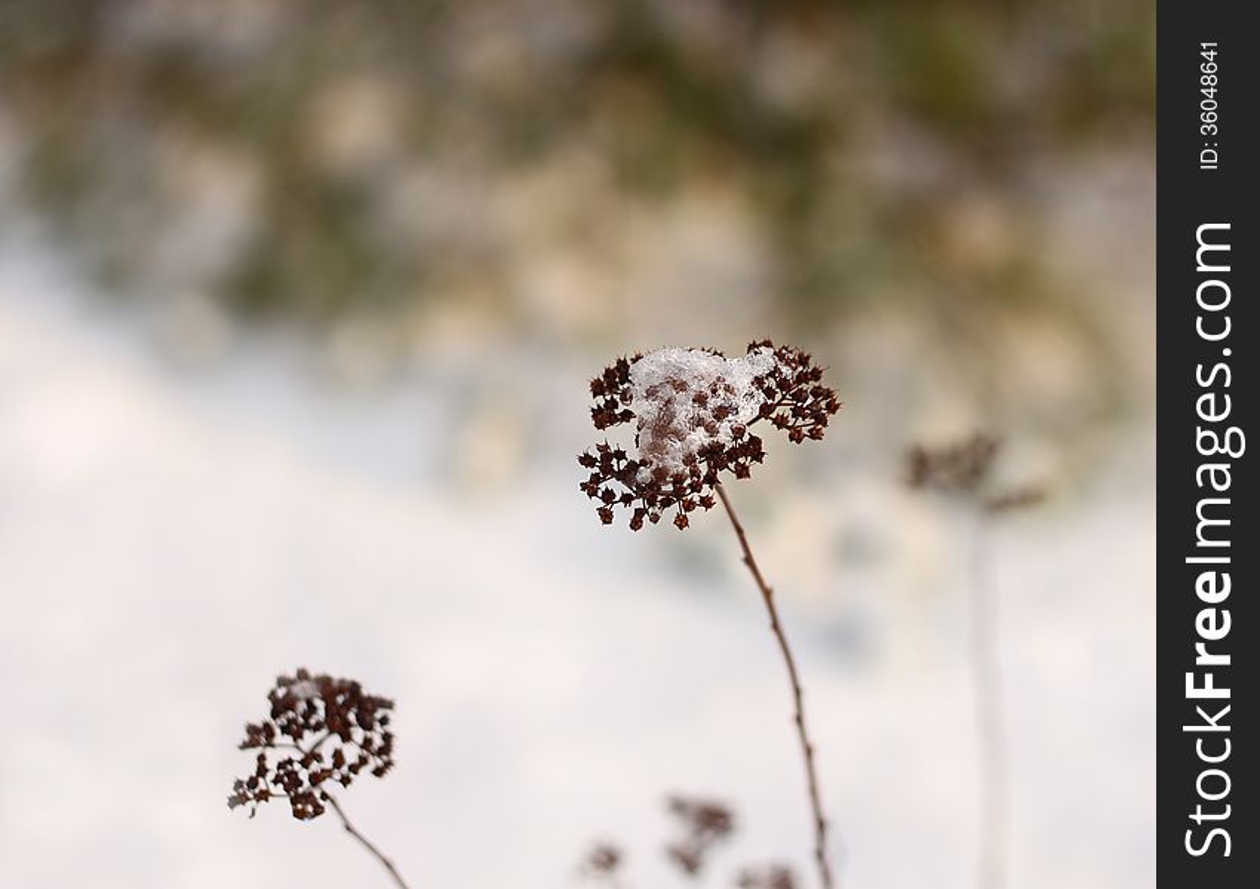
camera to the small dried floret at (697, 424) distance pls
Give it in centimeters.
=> approximately 33.3 cm
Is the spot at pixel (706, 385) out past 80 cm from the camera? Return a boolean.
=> false
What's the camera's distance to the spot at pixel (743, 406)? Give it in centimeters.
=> approximately 33.8 cm
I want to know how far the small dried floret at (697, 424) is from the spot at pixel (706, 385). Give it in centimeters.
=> approximately 0.8 cm
